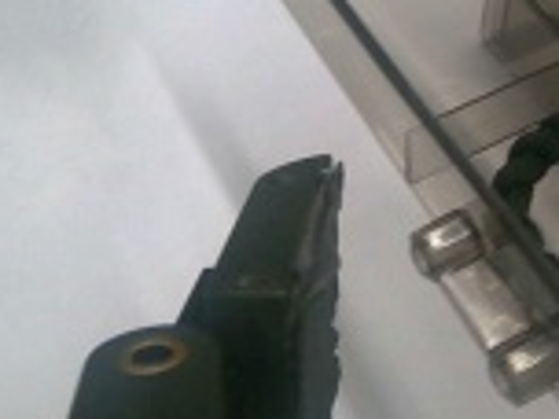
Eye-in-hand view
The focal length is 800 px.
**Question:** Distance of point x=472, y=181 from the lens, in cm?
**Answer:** Maybe 12.9 centimeters.

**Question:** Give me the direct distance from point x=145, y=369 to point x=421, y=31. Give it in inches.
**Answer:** They're about 9.1 inches apart.

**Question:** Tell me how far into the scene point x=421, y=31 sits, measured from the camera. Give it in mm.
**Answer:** It's 281 millimeters away.

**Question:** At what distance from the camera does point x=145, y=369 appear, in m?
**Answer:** Close to 0.072 meters.

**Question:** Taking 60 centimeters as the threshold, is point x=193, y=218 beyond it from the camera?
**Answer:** no

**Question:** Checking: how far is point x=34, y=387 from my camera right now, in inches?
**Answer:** Estimated at 8.8 inches.

